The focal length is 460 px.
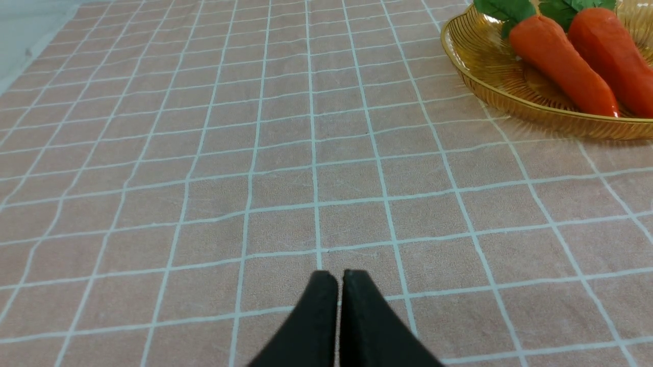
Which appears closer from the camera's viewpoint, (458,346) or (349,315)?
(349,315)

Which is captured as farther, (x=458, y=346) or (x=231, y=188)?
(x=231, y=188)

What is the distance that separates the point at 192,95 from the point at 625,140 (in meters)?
0.368

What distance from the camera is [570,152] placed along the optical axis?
0.329 metres

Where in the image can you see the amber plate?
(490,76)

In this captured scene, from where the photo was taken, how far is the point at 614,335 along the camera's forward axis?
0.226m

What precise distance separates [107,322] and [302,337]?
0.221m

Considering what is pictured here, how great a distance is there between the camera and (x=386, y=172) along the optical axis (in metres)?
0.334

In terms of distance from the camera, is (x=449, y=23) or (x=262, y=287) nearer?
(x=262, y=287)

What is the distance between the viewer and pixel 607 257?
261 millimetres

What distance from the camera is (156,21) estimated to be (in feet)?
1.962

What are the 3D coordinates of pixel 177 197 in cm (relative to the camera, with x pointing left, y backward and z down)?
(11.0, -33.7, 0.6)

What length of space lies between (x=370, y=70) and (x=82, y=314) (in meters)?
0.319

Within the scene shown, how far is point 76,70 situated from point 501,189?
0.464m

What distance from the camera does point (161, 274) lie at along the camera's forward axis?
0.283 m

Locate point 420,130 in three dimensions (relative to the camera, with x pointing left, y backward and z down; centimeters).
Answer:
(-7.3, -36.7, -4.7)

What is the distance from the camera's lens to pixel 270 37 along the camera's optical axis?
1.732ft

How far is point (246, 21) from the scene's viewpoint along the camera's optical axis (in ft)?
1.874
